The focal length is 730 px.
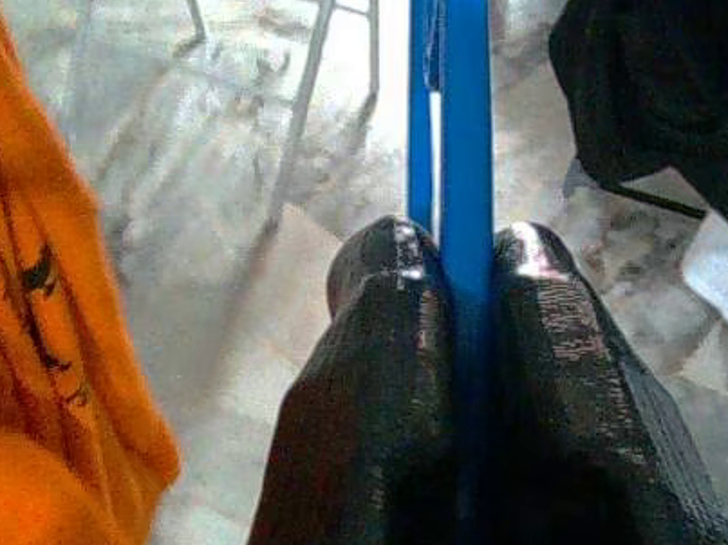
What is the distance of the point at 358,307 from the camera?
0.071m

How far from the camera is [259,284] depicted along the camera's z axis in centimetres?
101.2

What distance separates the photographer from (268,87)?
1.311 meters

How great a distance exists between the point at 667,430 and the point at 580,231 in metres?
1.099

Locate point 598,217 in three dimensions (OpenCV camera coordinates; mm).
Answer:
(369, -85, 1134)

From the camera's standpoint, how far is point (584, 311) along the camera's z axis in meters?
0.072

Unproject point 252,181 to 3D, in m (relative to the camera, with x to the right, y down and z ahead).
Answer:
(-0.174, -0.140, 1.142)

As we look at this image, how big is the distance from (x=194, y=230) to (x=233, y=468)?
1.223 feet

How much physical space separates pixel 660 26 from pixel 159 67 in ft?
3.082

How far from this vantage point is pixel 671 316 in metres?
1.013

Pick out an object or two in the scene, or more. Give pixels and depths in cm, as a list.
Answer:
- blue bar (465, 280): 7.8 cm

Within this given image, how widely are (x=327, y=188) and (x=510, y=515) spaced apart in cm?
109.1

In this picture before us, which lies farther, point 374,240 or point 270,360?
point 270,360

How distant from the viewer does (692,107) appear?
658 millimetres

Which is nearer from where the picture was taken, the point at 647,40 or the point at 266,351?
the point at 647,40

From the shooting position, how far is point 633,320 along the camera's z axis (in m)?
1.005

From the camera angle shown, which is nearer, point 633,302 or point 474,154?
point 474,154

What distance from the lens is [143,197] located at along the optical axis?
3.630 feet
